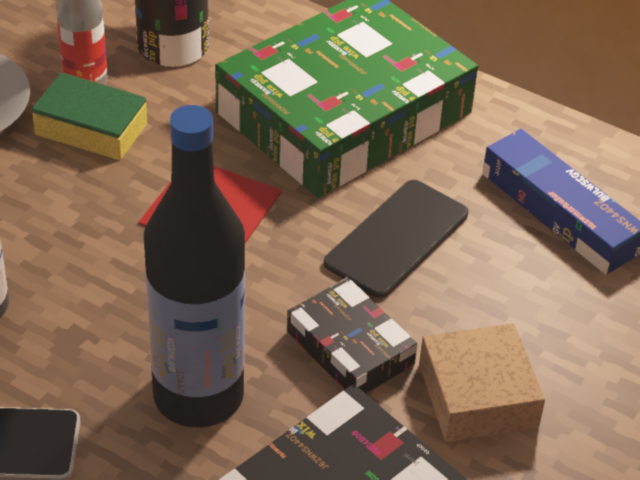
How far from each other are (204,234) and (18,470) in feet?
0.85

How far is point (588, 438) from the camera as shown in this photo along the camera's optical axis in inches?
51.06

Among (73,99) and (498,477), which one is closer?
(498,477)

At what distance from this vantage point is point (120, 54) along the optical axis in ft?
5.32

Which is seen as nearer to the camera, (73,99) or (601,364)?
(601,364)

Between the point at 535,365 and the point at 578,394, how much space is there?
0.04m

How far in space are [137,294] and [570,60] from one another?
1891 millimetres

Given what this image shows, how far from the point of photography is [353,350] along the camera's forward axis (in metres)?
1.32

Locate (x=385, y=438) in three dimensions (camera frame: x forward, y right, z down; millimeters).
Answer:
(1260, 52, 159)

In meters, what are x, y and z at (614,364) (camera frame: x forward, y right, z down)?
(1.354, 0.253, 0.107)

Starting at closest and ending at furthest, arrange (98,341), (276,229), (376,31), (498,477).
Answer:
(498,477)
(98,341)
(276,229)
(376,31)

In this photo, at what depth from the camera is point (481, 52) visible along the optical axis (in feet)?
10.25

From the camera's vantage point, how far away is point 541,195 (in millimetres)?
1454

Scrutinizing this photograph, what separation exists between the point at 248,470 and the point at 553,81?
1.97m

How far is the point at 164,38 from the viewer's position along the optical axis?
62.21 inches

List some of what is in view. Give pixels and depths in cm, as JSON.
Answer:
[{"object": "box", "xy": [344, 91], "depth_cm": 149.9}, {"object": "phone", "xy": [396, 238], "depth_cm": 143.9}]

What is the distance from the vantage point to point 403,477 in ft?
4.05

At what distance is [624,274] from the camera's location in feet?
4.69
